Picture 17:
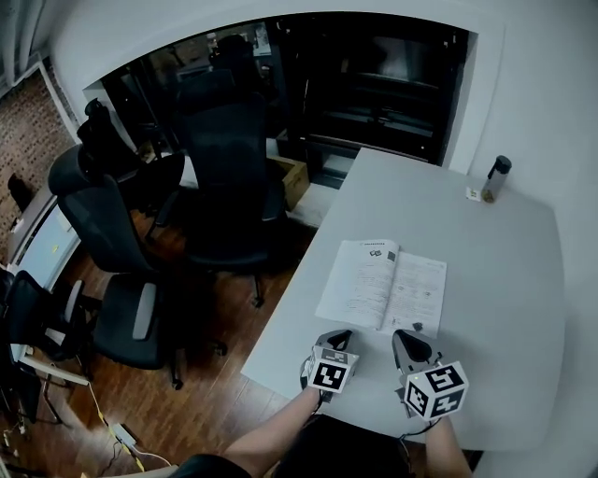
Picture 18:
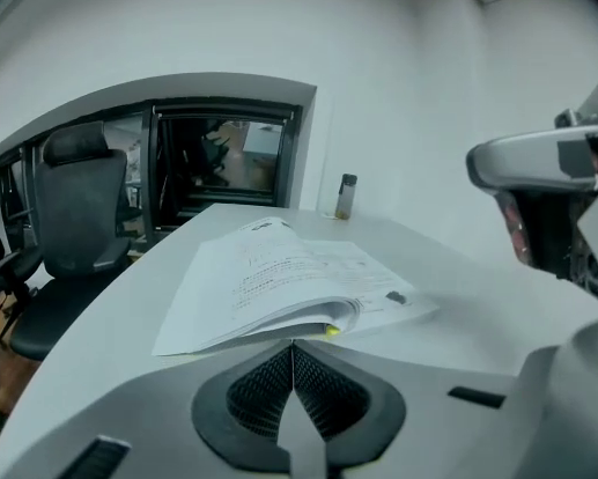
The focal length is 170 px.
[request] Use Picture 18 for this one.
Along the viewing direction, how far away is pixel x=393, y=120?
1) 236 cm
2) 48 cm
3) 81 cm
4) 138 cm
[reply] 3)
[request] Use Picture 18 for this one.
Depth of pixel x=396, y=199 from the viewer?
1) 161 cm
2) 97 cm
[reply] 2)
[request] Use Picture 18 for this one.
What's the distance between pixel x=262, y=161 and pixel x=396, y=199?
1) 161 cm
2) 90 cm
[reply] 2)
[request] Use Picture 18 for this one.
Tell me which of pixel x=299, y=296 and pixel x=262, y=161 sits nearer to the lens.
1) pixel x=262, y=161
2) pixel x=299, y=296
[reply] 2)
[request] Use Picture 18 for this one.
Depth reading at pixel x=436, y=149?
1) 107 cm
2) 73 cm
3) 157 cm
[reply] 2)
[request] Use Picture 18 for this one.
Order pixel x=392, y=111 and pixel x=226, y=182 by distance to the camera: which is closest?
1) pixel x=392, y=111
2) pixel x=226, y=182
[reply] 1)
